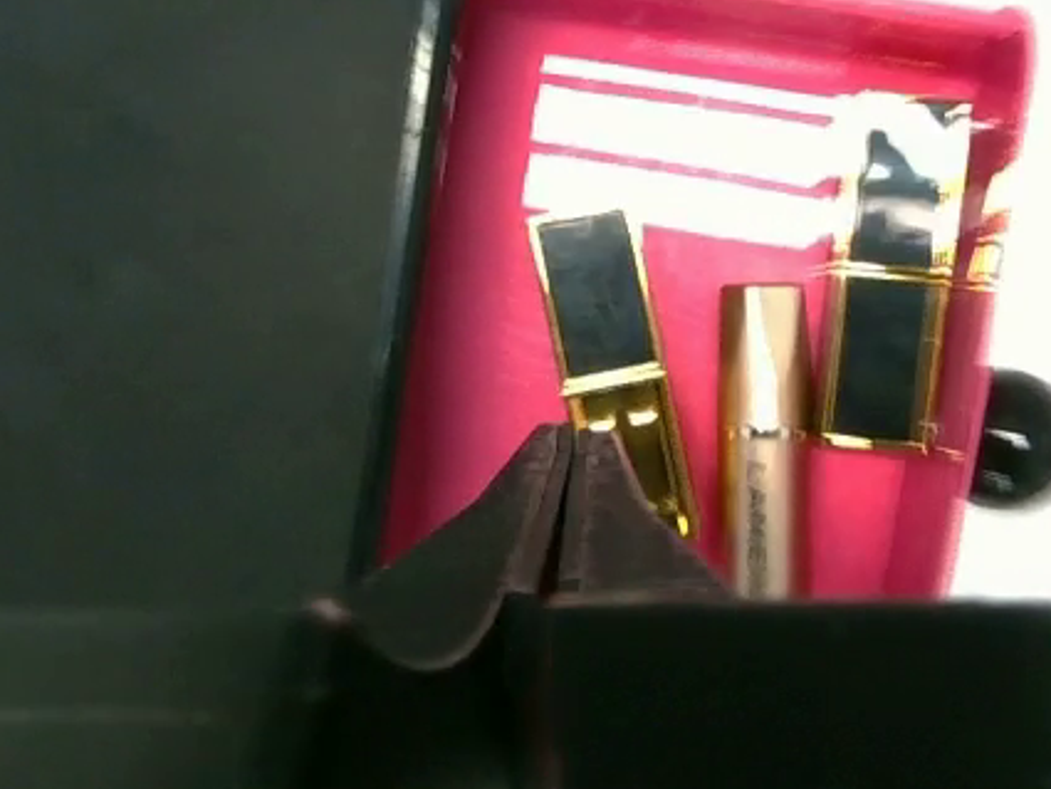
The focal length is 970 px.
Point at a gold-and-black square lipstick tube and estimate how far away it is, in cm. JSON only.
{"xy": [587, 255], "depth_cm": 20.8}
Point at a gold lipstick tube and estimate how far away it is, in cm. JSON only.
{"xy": [762, 399], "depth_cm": 20.5}
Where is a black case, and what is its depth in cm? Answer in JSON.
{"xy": [142, 97], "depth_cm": 19.1}
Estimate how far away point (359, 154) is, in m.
0.18
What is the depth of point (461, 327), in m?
0.22
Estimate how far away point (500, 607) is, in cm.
8.0
